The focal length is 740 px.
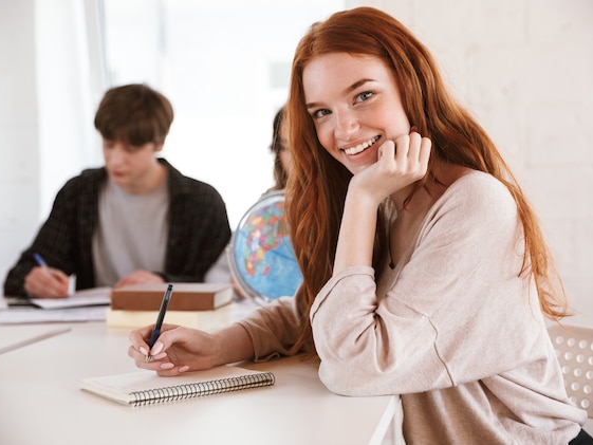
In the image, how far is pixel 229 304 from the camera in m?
1.72

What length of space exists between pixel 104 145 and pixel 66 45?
0.96m

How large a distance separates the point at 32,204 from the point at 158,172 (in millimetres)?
772

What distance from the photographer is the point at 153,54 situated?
130 inches

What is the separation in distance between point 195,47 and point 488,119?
149 cm

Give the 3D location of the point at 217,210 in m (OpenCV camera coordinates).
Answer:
(-0.27, -0.04, 2.55)

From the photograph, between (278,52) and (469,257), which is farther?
(278,52)

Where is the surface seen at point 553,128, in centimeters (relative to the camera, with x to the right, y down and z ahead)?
(79, -29, 225)

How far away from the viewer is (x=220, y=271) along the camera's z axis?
2366mm

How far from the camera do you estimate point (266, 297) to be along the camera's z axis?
1.72m

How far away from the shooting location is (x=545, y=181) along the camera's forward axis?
7.46 feet

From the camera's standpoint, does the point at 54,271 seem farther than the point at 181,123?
No

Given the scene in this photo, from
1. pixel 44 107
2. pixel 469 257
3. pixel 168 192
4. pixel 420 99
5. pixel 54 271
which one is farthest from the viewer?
pixel 44 107

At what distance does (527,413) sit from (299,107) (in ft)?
2.09

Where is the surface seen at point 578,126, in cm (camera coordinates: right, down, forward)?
(86, -29, 224)

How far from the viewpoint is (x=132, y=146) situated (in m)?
2.47

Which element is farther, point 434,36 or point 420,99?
point 434,36

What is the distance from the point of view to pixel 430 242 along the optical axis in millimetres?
1058

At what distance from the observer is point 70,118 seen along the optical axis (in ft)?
10.7

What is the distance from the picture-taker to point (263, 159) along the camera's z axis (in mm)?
3191

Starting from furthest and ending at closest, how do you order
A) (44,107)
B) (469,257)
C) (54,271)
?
(44,107) > (54,271) > (469,257)

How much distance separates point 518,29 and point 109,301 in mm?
1472

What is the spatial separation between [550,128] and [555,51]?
0.24 metres
